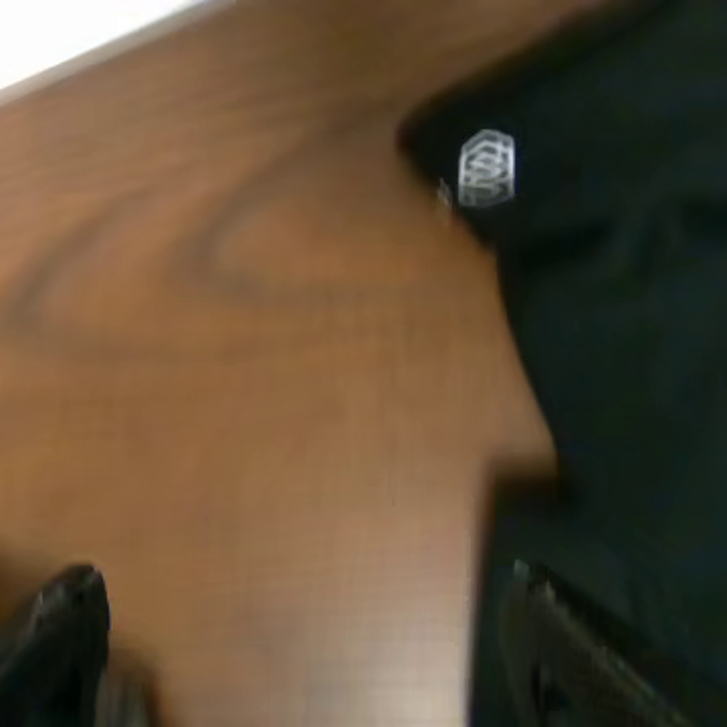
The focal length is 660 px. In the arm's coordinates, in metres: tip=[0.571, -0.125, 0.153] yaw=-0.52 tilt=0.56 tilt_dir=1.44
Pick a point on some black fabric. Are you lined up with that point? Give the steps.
Black fabric: pixel (715, 235)
Where the gripper would land: (398, 477)
Offset right in the picture ≈ 0.108 m
Offset up in the picture ≈ 0.086 m
Picture right, in the arm's axes = (cos(yaw), sin(yaw)) = (cos(-0.52), sin(-0.52)) = (0.868, -0.497)
Picture up, in the arm's axes = (-sin(yaw), cos(yaw)) = (0.497, 0.868)
Move = offset right × picture right + offset up × picture up = 0.108 × (0.868, -0.497) + 0.086 × (0.497, 0.868) = (0.136, 0.021) m
New position = tip + move = (0.571, -0.125) + (0.136, 0.021) = (0.707, -0.104) m
Length of the move = √(0.136² + 0.021²) = 0.138 m
Lined up (within 0.02 m)? 0.138 ≥ 0.02, so no
